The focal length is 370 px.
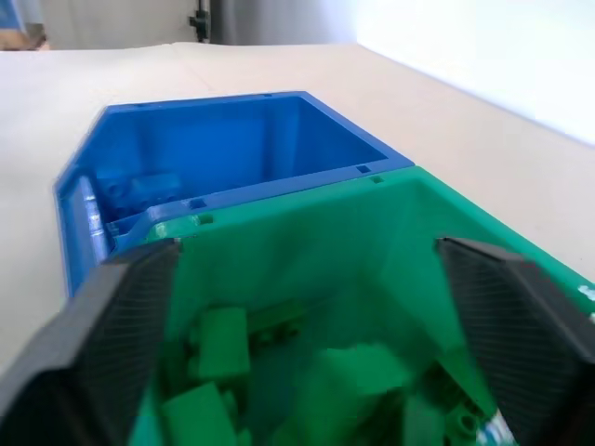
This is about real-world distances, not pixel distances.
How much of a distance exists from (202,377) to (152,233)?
0.191 ft

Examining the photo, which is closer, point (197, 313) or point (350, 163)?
point (197, 313)

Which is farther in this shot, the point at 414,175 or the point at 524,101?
the point at 524,101

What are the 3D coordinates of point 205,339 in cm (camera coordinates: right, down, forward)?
(-3.6, 4.9, 15.2)

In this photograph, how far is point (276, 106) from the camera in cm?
26.3

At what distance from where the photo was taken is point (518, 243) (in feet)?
0.528

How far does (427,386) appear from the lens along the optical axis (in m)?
0.179

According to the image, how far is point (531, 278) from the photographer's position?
70 millimetres

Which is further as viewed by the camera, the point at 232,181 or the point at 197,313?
the point at 232,181

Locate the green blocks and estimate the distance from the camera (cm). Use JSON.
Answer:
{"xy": [219, 344], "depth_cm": 15.2}

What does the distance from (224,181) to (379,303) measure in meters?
0.143

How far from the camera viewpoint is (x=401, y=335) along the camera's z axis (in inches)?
8.01

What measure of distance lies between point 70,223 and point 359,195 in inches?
5.99

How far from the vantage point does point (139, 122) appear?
22.0 cm

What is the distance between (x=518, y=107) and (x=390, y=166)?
0.492m

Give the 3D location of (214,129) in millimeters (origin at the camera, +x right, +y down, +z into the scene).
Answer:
(-53, -63, 250)

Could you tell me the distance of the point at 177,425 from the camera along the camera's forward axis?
0.122m

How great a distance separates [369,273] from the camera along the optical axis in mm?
222
